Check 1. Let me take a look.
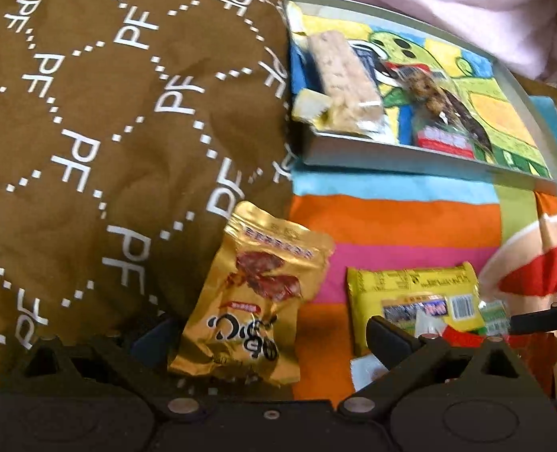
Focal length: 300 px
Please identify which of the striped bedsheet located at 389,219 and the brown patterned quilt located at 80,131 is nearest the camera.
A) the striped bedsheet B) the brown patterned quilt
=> B
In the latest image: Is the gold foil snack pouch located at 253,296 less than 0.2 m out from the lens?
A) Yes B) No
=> A
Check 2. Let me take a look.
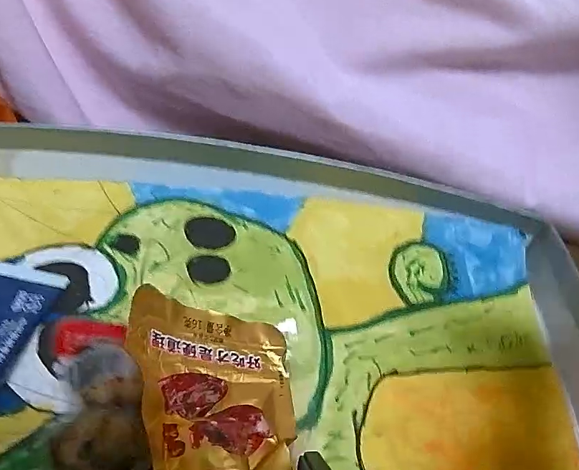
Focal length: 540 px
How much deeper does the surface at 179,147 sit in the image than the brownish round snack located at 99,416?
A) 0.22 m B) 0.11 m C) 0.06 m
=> B
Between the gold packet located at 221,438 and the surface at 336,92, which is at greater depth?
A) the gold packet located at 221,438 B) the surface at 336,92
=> B
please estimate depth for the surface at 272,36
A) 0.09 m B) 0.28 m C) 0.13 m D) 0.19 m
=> B
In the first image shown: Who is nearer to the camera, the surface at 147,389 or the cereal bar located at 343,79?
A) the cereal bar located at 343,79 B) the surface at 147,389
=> B
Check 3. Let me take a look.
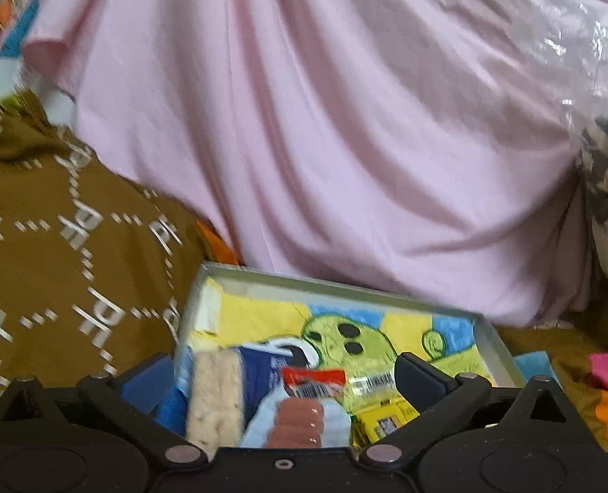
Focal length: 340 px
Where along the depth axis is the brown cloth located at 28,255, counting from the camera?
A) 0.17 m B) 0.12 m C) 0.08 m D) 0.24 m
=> A
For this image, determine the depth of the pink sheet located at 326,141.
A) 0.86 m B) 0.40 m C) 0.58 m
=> B
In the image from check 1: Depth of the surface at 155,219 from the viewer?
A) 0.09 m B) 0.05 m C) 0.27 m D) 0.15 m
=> D
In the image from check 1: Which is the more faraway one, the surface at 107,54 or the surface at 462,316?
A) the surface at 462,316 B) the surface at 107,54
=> A
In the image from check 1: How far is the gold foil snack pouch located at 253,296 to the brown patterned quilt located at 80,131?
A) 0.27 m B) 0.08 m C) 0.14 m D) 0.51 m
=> C
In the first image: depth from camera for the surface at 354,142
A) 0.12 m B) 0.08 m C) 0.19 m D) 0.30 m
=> C
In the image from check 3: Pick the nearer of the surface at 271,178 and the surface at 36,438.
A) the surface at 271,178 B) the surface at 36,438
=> B
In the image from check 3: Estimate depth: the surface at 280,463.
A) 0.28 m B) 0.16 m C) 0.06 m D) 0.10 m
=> C
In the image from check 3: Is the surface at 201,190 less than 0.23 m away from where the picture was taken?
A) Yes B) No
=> B
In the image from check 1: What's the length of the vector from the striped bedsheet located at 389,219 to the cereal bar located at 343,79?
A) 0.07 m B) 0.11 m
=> B
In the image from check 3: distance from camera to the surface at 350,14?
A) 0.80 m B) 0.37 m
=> B
